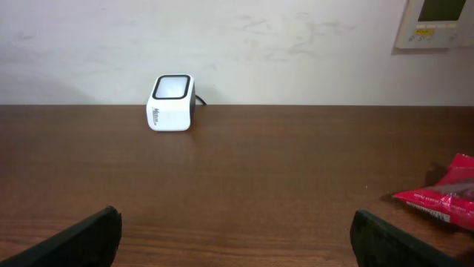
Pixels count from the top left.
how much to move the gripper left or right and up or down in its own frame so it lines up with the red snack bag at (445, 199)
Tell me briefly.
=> Go 240 mm to the right and 111 mm down.
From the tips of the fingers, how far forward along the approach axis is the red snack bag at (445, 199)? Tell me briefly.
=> Looks like 146 mm.
